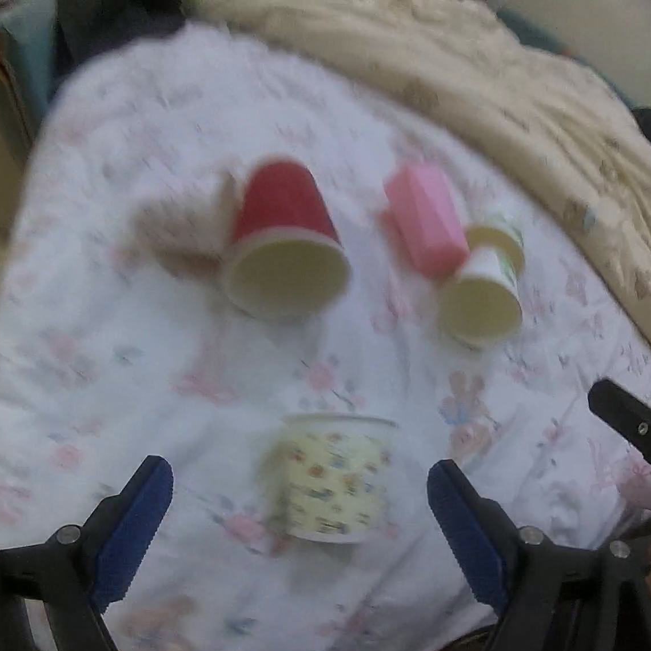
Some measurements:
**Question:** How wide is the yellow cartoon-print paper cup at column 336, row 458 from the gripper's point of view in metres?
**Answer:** 0.058

